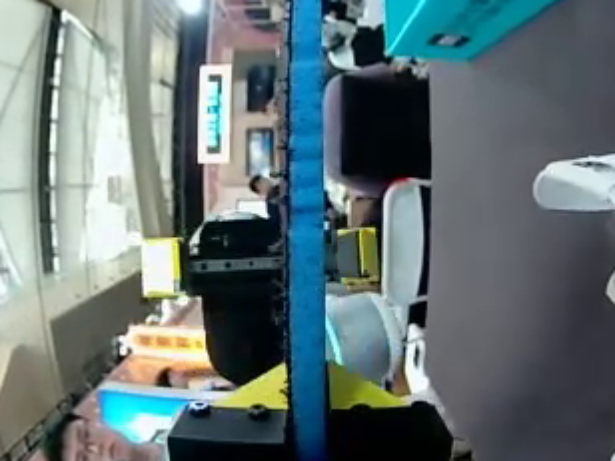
Find the depth of the spot at pixel (94, 166). (in m) Just the number. Answer: 5.91
The spot at pixel (390, 216) is how far from the camera in m? Just the number. Answer: 1.33
Which is farther out, the spot at pixel (68, 390) or the spot at pixel (360, 396)? Answer: spot at pixel (68, 390)
For the log: distance between the spot at pixel (390, 216) and the spot at pixel (160, 118) in m? Just the number. Answer: 6.22
Report the depth value at the spot at pixel (212, 16). (in m) Just the number. Answer: 6.18
I need the actual distance from the spot at pixel (360, 396) to the spot at pixel (94, 166), not the on-screen one. (in m) Just the number. Answer: 6.77
